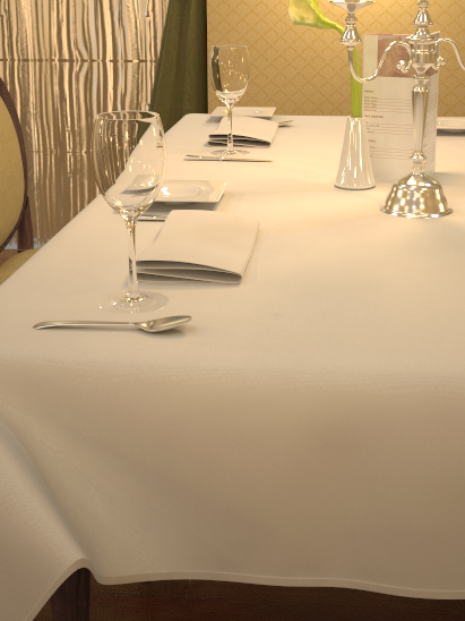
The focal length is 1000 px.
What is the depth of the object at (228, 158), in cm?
208.5
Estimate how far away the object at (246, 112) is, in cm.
262.8
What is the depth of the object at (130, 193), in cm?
119.0
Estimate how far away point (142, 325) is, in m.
1.121
